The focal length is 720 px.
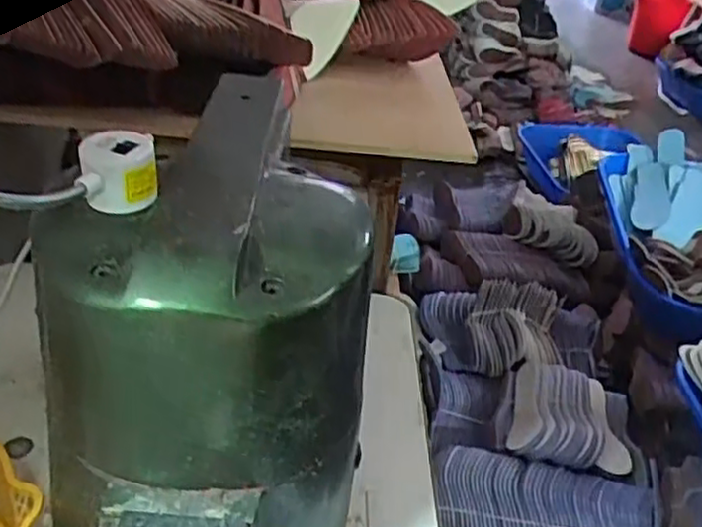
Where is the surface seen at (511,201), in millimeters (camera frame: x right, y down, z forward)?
(477, -185, 2146)

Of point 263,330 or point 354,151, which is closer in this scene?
point 263,330

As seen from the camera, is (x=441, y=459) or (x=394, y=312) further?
(x=441, y=459)

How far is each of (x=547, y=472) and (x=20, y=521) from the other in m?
1.028

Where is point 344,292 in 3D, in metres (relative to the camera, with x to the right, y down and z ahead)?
(-0.004, 0.016, 0.402)

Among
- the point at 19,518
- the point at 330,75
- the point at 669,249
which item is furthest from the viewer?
the point at 669,249

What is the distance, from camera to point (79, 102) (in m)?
0.833

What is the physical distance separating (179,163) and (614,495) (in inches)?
44.86

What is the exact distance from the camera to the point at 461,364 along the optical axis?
1.643 meters

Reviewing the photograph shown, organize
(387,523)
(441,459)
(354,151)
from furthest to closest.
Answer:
(441,459) > (354,151) > (387,523)

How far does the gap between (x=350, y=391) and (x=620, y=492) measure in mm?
1034

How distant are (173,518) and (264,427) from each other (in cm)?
7.2

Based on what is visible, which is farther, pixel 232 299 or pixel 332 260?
pixel 332 260

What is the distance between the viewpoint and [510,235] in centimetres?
204.5

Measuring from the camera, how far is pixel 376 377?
0.866 meters

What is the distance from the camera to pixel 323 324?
0.398 metres

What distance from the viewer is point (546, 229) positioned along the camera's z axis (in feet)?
6.787

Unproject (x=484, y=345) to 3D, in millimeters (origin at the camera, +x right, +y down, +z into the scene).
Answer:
(287, 176, 1545)

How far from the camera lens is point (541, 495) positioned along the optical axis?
1.296 m

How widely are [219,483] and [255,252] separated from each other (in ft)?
0.462

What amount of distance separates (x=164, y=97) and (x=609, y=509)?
1.016 meters

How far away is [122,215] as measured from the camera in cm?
40.4

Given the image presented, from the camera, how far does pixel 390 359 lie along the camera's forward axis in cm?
87.2
